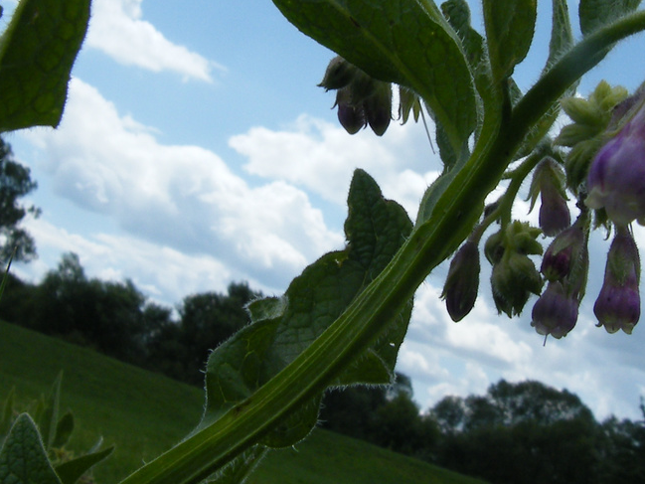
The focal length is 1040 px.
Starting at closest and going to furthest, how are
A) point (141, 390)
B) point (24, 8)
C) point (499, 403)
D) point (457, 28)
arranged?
point (24, 8) → point (457, 28) → point (141, 390) → point (499, 403)

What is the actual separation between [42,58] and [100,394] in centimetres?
3283

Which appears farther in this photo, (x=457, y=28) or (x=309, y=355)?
(x=457, y=28)

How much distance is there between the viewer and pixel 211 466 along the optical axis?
1153mm

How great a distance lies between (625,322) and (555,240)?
0.17 m

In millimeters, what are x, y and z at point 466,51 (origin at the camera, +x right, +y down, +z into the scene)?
(206, -272, 1449)

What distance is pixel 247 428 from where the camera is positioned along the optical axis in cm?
116

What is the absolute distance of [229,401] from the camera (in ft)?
4.36

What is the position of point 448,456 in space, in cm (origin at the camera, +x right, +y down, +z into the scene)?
(748, 1251, 6166)

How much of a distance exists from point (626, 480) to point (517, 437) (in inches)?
911

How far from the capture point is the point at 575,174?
145 cm

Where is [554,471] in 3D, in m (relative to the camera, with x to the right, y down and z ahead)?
(13.33, 13.08, 59.98)

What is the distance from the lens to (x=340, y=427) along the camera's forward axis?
177 ft

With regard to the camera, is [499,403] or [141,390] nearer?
[141,390]

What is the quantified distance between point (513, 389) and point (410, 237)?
227 feet

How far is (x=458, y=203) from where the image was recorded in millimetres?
1125

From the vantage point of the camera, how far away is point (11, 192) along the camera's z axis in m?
36.9

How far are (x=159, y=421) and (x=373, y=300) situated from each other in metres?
29.9

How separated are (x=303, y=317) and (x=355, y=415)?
54.6 m

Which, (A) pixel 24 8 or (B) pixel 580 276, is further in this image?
(B) pixel 580 276

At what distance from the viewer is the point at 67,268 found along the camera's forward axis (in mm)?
42972

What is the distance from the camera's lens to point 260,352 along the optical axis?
1338 mm

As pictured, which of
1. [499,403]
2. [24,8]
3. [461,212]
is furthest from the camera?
[499,403]
